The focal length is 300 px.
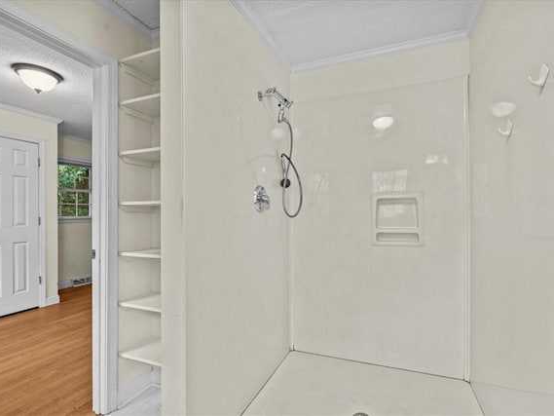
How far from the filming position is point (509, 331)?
1.22 m

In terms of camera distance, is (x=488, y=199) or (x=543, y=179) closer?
(x=543, y=179)

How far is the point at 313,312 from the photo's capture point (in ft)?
7.59

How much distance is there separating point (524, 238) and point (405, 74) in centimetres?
138

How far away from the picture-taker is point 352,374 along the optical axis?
6.52 ft

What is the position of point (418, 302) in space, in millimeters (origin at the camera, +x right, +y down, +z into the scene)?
(945, 631, 1985)

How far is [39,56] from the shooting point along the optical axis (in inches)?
99.2

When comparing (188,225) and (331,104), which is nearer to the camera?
(188,225)

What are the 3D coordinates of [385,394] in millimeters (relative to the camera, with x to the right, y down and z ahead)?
(639, 1096, 1759)

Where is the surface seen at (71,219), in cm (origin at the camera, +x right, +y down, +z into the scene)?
(-313, 18, 477)

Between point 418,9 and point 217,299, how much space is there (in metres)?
1.92

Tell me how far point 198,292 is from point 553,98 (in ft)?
4.77

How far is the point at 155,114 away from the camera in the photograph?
209 centimetres

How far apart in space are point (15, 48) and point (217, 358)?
2721 mm

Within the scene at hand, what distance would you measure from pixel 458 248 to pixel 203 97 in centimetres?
174

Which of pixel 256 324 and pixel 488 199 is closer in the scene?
pixel 488 199

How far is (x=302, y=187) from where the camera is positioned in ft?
7.67

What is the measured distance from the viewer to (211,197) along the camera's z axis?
4.69 feet

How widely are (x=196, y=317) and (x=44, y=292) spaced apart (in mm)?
3603

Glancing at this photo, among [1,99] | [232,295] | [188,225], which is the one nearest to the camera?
[188,225]

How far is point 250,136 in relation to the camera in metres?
1.78

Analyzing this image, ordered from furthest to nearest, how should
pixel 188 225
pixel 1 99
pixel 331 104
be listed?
pixel 1 99 > pixel 331 104 > pixel 188 225

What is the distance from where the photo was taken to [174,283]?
4.24ft
